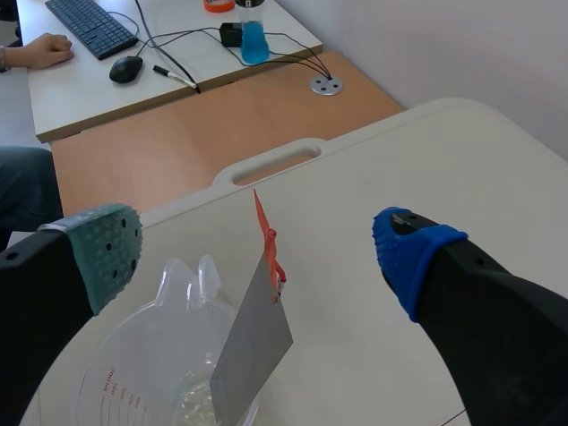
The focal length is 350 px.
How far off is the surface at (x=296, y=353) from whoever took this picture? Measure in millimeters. 264 mm
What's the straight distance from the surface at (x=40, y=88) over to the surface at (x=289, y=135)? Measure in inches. 23.9 in
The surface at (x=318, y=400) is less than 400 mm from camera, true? yes
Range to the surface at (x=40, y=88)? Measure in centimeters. 81.8 cm
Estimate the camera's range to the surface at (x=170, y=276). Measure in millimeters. 221 mm
